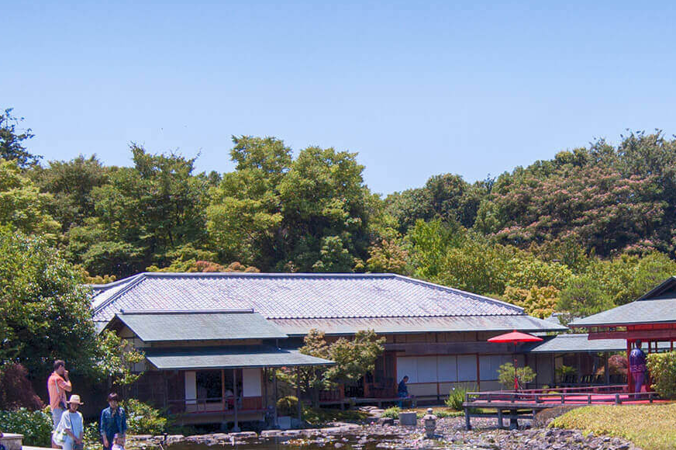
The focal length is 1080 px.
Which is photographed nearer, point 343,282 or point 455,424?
point 455,424

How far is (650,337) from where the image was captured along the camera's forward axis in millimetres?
38573

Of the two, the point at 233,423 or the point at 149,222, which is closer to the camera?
the point at 233,423

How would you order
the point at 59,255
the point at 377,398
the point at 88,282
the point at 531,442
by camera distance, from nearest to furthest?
the point at 531,442 → the point at 59,255 → the point at 377,398 → the point at 88,282

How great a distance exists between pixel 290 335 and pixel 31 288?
11801 millimetres

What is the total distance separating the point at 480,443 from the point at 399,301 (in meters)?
16.8

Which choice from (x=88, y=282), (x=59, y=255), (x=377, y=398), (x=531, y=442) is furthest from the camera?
(x=88, y=282)

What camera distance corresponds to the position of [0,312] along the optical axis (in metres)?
32.0

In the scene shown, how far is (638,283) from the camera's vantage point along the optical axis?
1942 inches

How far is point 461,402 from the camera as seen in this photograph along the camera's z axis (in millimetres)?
41211

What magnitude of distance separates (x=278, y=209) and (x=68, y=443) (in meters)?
38.8

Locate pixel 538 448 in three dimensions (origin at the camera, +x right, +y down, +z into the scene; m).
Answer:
(5.74, 6.40, 30.43)

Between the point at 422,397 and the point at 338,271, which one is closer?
the point at 422,397

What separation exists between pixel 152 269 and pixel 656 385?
29088 mm

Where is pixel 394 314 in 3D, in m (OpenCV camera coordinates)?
(2.45, 3.85, 46.56)

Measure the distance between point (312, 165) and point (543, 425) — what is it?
2854 cm

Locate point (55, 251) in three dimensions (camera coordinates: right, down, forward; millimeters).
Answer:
(-9392, 972, 37980)

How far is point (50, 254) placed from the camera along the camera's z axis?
121ft

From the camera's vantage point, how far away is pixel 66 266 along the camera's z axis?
3526cm

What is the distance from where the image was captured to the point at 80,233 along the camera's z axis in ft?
197

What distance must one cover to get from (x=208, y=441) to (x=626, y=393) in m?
14.3

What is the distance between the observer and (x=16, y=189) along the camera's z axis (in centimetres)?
5109

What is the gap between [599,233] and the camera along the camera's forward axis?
207ft
